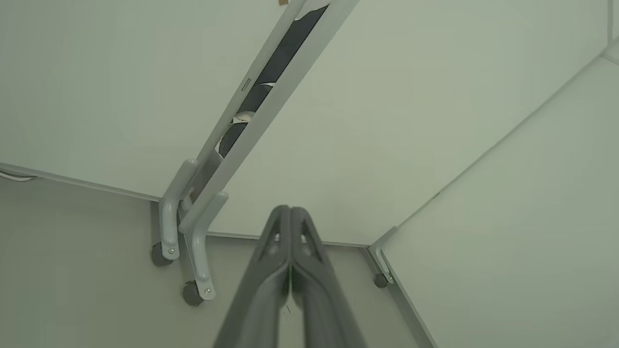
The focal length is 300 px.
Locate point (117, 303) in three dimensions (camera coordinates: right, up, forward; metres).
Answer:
(-0.409, -0.277, 0.613)

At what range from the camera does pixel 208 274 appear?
2.403 feet

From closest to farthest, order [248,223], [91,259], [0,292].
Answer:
[0,292]
[91,259]
[248,223]

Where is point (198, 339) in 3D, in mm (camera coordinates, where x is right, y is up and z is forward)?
(-247, -370, 649)

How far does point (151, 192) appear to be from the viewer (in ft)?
2.606

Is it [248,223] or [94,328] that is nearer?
[94,328]

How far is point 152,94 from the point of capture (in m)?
0.626

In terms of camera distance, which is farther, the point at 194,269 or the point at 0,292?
the point at 194,269

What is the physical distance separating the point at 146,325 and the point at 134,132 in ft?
1.402

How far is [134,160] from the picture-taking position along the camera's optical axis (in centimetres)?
72.6

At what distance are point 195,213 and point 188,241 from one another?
7.6cm

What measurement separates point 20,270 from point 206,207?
0.386 m

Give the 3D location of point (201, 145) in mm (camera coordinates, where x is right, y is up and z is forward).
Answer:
(-270, 70, 751)

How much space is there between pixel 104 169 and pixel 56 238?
18.6cm

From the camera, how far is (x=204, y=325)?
688 millimetres

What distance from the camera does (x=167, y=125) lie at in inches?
27.26

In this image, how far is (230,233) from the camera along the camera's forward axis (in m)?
0.908

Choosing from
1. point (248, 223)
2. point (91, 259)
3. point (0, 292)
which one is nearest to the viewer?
point (0, 292)

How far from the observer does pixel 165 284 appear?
71.3 cm

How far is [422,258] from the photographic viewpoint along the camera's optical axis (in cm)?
110.2

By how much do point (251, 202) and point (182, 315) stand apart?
327 mm

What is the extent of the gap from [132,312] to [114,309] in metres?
0.038
